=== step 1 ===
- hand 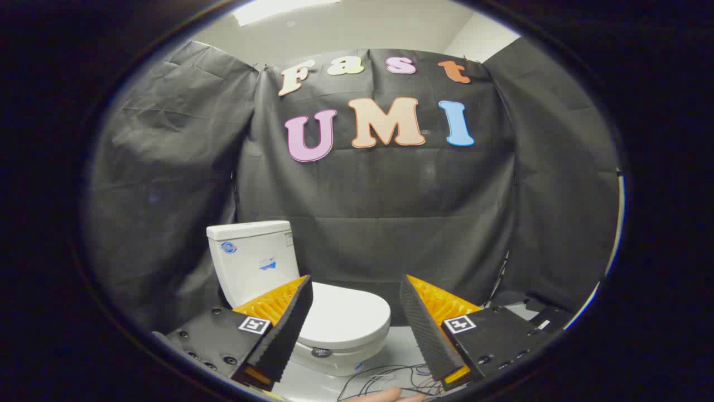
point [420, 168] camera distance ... 75.6cm
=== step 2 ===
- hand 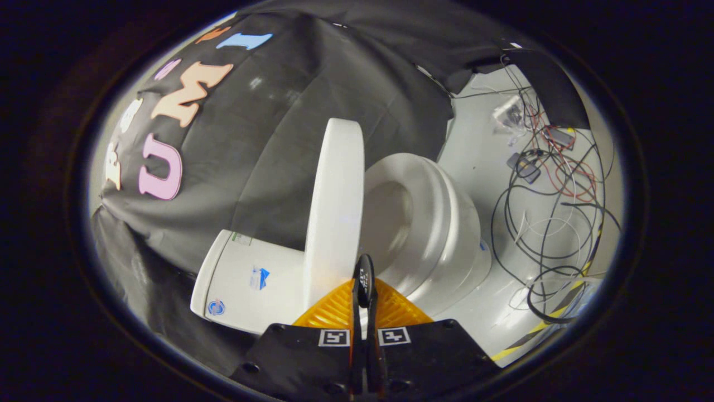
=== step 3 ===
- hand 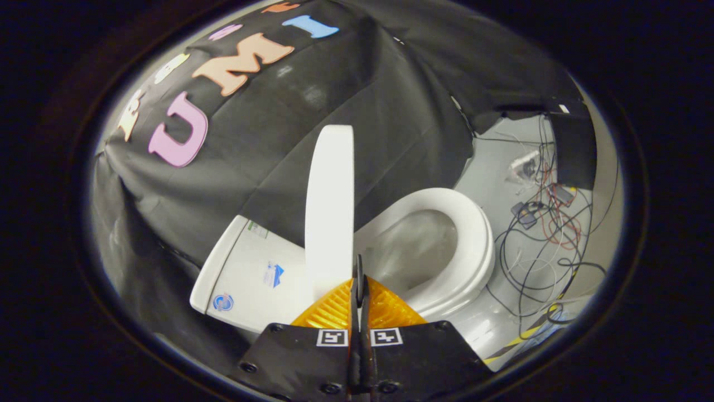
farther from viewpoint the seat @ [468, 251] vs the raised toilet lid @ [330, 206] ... the seat
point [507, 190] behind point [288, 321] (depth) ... 28.5cm
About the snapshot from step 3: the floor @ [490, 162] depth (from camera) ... 70.7cm
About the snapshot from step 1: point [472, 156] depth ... 71.7cm
